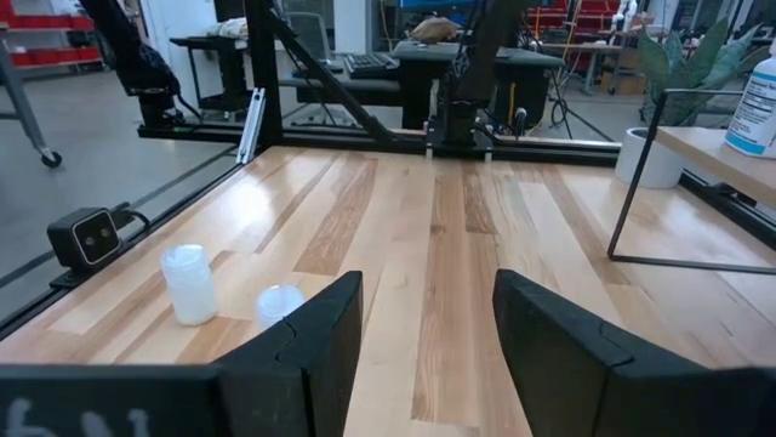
- finger-to-small bottle at pixel (749, 137) gap: 12.7 in
